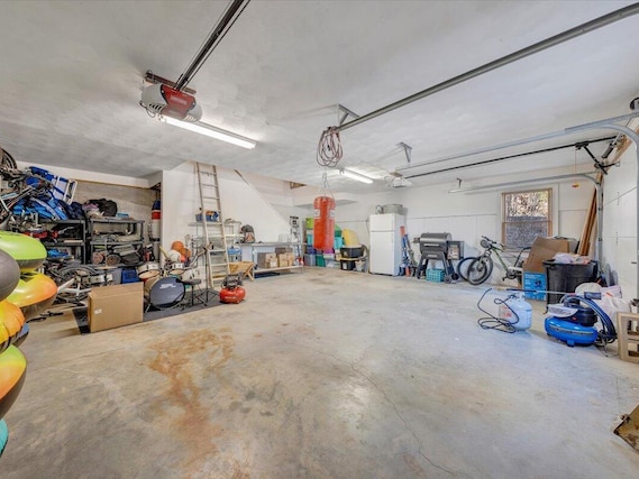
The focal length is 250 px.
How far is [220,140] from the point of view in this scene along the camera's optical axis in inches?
152

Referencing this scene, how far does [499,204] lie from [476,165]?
1.68 meters

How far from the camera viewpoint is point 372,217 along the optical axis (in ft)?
25.1

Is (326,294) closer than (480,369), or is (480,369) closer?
(480,369)

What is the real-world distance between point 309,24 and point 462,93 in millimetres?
1768

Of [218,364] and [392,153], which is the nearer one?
[218,364]

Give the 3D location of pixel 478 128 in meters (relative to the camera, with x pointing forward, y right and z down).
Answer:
(3.44, 2.15, -1.50)

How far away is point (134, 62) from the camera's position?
2.07 metres

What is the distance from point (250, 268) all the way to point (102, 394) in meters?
4.67

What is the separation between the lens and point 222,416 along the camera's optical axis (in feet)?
5.28

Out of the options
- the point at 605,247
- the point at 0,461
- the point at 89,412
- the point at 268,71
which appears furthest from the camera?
the point at 605,247

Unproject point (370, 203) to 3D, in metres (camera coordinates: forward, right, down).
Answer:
(8.56, 1.69, -1.22)

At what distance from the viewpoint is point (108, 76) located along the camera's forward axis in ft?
7.41

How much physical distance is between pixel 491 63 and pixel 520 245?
5258 millimetres

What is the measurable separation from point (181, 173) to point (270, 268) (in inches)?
131

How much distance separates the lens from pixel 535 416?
5.45 ft

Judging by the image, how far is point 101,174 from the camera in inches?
215

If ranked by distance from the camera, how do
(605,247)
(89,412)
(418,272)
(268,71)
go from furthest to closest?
(418,272)
(605,247)
(268,71)
(89,412)

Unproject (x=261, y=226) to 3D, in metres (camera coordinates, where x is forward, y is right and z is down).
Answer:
(7.72, -1.85, -0.42)

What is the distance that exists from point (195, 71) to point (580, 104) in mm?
4023

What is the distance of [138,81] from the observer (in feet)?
7.67

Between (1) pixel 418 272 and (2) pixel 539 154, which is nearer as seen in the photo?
(2) pixel 539 154

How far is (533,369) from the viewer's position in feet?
7.35
